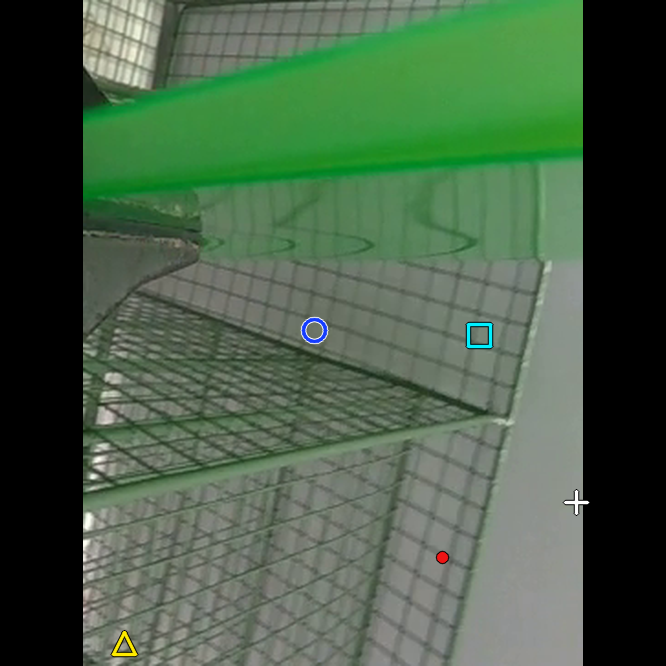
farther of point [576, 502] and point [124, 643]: point [124, 643]
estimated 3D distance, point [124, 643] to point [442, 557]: 22.4 cm
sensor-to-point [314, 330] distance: 36.0 cm
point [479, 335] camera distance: 31.8 cm
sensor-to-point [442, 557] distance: 34.5 cm
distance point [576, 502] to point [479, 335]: 7.7 cm
